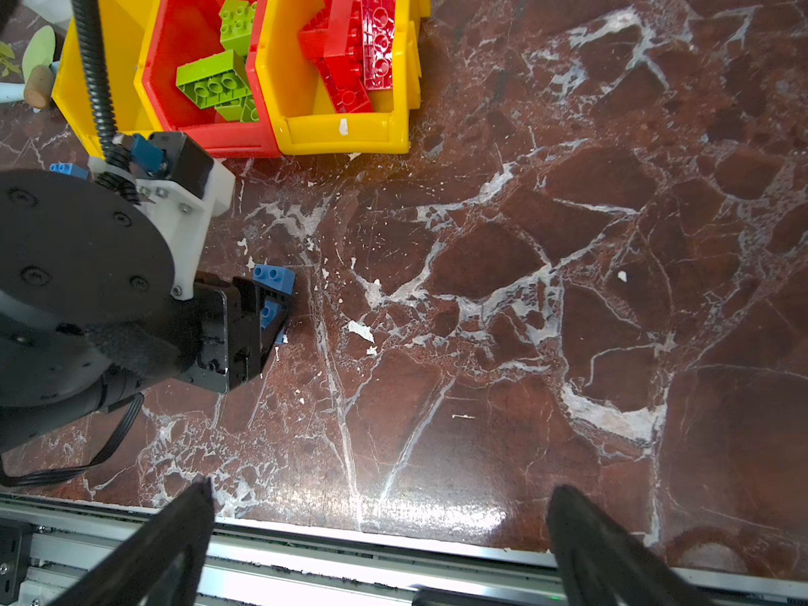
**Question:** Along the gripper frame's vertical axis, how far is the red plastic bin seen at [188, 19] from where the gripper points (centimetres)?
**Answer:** up 17.2

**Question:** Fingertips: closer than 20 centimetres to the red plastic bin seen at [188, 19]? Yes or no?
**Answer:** No.

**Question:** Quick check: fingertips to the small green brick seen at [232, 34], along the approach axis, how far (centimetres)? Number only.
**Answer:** 34.7

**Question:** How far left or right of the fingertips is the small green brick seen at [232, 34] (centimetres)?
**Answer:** left 13.5

